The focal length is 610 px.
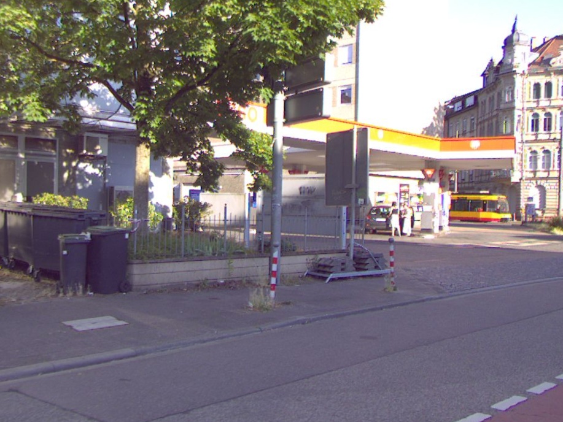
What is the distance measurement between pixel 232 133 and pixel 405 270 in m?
5.16

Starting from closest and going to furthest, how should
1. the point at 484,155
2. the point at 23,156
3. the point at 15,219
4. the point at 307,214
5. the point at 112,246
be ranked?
1. the point at 112,246
2. the point at 15,219
3. the point at 307,214
4. the point at 23,156
5. the point at 484,155

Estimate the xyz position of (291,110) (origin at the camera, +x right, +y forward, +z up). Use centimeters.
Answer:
(16, 1149, 180)

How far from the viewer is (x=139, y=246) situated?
10575mm

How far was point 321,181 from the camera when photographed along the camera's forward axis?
15.1 meters

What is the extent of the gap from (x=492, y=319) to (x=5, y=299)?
706cm

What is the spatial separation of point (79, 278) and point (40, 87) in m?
3.93

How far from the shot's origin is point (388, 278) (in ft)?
44.2

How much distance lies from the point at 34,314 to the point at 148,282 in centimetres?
256

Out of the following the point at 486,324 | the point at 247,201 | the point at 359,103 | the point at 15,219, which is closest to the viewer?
the point at 486,324

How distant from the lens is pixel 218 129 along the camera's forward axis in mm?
12443

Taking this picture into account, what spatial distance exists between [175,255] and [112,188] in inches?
276

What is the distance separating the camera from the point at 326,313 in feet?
29.8

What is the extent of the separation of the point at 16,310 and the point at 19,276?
2942 millimetres

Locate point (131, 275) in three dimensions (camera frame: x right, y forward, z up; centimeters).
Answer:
(-251, 995, -104)

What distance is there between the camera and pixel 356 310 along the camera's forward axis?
960cm

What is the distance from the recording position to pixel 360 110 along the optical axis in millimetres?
43766

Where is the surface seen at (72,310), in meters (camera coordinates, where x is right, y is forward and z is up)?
(-2.91, 8.18, -1.34)

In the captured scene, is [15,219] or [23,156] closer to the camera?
[15,219]

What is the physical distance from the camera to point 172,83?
11.7 m

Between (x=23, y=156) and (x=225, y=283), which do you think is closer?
(x=225, y=283)

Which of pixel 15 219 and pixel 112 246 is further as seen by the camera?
pixel 15 219

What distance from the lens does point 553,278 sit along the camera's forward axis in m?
15.2
